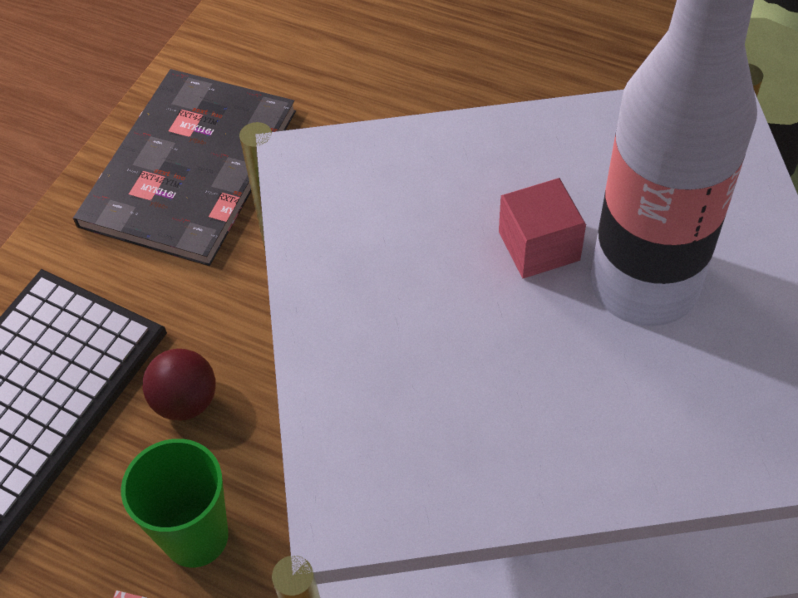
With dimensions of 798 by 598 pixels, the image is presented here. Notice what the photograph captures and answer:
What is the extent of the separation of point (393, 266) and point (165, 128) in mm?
506

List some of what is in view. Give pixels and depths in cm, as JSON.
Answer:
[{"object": "book", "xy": [182, 168], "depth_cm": 105.4}, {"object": "cup", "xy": [178, 498], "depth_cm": 86.3}]

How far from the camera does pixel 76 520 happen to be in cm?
88.1

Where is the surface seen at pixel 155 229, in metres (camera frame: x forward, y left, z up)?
(1.016, 0.213, 0.061)

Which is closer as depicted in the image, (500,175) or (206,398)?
(500,175)

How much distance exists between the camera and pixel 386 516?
0.563m

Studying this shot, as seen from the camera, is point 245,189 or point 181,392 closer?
point 181,392

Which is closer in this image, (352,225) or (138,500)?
(352,225)

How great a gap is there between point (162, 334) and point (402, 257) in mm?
376

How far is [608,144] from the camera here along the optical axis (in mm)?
691

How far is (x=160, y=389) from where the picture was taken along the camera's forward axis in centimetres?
88.5

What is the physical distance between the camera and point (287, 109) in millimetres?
1090

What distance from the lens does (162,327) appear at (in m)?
0.961

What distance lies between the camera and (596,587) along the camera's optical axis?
680 mm

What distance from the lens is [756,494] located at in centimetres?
56.3

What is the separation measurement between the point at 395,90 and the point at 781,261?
0.556 meters

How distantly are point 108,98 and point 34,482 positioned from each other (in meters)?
1.288

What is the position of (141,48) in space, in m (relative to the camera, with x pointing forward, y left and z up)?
(2.116, 0.470, 0.458)
